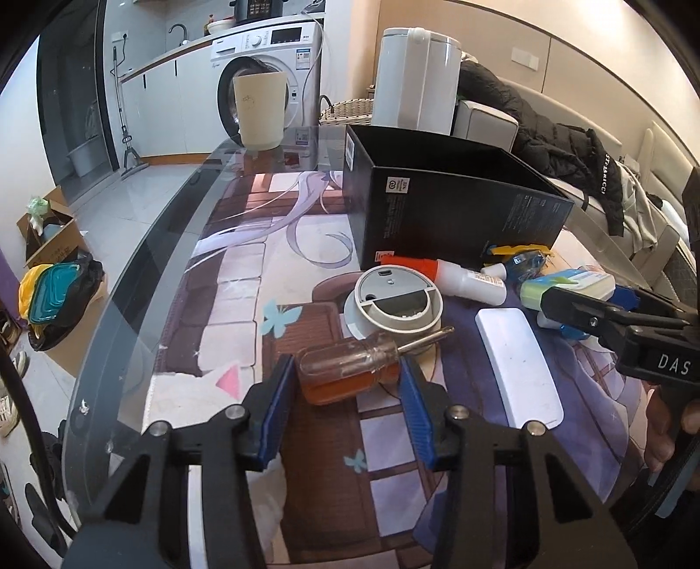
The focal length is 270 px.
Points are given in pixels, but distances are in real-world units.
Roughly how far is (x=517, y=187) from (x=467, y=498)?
6.81 inches

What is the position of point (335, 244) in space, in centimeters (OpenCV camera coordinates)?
(-1.0, -3.4, 19.8)

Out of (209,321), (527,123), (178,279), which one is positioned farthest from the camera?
(527,123)

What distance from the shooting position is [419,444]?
2.96 inches

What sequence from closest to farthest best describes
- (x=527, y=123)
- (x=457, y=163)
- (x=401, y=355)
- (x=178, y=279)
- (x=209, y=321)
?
(x=401, y=355)
(x=209, y=321)
(x=178, y=279)
(x=457, y=163)
(x=527, y=123)

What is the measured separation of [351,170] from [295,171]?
0.431 feet

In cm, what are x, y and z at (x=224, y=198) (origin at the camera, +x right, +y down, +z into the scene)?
(-12.8, -9.5, 24.4)

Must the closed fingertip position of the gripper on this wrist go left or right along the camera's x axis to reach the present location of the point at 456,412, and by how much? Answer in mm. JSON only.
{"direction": "right", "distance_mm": 34}

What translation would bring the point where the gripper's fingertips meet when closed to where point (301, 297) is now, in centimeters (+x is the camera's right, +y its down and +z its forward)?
(-2.8, -3.1, 3.0)

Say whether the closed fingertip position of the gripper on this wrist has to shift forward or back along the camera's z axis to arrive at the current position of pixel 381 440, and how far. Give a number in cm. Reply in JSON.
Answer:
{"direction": "back", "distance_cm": 2.5}

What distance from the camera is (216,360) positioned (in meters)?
0.126

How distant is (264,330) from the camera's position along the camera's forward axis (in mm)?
142

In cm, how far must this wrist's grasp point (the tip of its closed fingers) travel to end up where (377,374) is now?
2.4

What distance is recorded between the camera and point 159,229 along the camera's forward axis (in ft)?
0.692

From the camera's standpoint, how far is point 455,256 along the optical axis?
0.180 meters

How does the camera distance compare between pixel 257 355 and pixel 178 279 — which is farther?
pixel 178 279

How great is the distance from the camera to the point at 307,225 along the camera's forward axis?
0.213m

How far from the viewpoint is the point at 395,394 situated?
0.121m

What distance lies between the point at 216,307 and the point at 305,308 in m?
0.056

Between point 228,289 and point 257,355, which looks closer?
point 257,355

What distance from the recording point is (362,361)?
0.355ft

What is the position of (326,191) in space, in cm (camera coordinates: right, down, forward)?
(-2.3, -10.1, 25.9)

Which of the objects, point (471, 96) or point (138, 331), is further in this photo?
point (471, 96)

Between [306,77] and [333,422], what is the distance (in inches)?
50.76

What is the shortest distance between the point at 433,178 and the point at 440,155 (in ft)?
0.422

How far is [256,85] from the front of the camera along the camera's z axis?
0.281m

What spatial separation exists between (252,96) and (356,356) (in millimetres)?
383
